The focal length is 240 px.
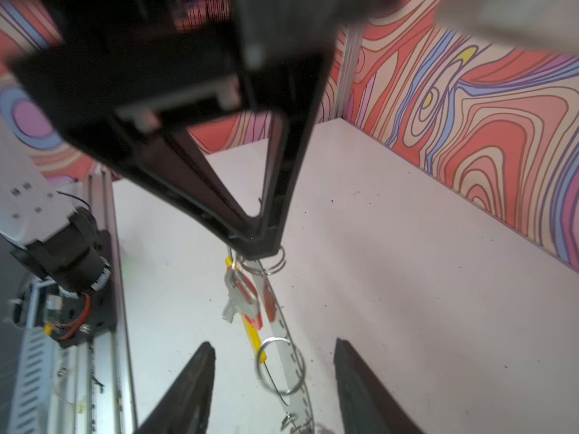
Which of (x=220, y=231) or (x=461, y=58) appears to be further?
(x=461, y=58)

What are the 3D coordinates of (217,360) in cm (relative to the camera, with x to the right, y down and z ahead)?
(-9.9, 18.2, 32.4)

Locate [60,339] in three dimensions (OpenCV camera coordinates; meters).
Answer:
(-0.313, 0.157, 0.307)

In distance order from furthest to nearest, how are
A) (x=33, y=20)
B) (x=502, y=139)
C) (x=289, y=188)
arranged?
(x=502, y=139) > (x=33, y=20) > (x=289, y=188)

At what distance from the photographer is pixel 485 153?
1.852 feet

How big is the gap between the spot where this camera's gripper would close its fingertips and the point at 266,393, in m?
0.263

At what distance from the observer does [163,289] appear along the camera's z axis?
0.385m

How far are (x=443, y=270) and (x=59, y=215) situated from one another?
584mm

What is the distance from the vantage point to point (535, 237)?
53.4 centimetres

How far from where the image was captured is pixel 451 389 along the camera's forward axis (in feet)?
1.073

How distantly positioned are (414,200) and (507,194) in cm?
18.1

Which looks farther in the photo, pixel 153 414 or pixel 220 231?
pixel 220 231

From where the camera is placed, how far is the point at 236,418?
28.5cm

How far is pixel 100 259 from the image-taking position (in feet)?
1.206

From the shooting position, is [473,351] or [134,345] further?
[473,351]

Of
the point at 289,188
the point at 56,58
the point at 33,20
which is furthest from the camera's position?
the point at 33,20

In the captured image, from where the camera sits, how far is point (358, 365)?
0.079 metres

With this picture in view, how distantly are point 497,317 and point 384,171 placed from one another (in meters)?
0.361

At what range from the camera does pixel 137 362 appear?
0.313 m

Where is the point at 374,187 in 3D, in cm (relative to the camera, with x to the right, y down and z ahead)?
(20.0, -6.7, 59.9)

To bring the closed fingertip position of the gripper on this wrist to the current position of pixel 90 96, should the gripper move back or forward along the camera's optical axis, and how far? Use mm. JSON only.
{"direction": "back", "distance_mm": 47}

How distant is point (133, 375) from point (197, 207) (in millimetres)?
342

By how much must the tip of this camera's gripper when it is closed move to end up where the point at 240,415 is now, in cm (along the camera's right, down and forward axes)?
(-5.1, 17.2, 19.3)

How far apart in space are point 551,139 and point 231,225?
2.097 ft

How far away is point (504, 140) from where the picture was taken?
1.747 feet

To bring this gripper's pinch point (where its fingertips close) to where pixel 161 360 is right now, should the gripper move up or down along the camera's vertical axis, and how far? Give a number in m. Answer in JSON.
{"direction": "down", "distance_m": 0.132}

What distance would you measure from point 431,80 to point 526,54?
0.548 ft
